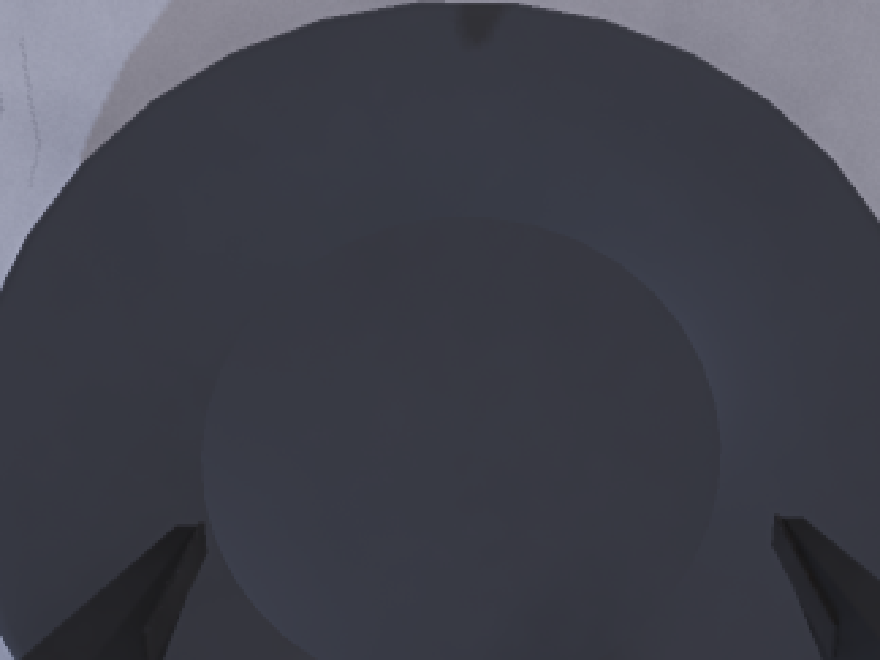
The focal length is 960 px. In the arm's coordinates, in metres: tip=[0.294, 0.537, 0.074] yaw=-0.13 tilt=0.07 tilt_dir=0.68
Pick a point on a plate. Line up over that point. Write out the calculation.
Plate: pixel (457, 400)
Spot straight below the gripper: (476, 394)
Gap right in the image: about -0.005 m
Gap up in the image: about -0.002 m
Image right, in the arm's axes = (cos(yaw), sin(yaw)) = (cos(-0.13), sin(-0.13)) = (0.992, -0.130)
Image up, in the arm's axes = (-sin(yaw), cos(yaw)) = (0.130, 0.992)
Move = gap right * image right + gap up * image up = -0.005 * (0.992, -0.130) + (-0.002) * (0.130, 0.992) = (-0.005, -0.001) m
New position = tip + move = (0.294, 0.537) + (-0.005, -0.001) = (0.289, 0.536) m
Distance to move = sqrt((-0.005)^2 + (-0.001)^2) = 0.005 m
Already lined up (within 0.02 m)? 0.005 < 0.02, so yes
